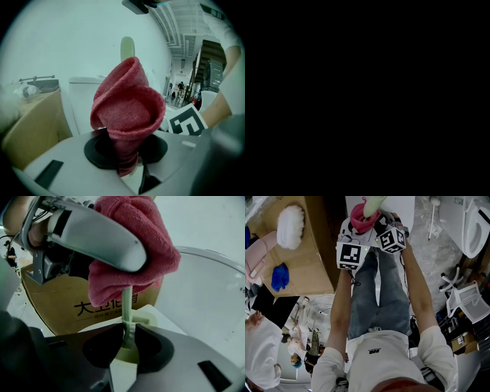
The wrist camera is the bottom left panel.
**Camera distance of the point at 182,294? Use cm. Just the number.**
19.8

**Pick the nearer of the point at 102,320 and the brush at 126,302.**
brush at 126,302

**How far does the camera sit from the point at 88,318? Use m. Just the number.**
0.329

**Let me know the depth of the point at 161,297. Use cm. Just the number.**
30.2

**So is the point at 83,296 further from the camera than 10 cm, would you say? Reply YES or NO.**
YES

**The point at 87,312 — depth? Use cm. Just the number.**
31.2

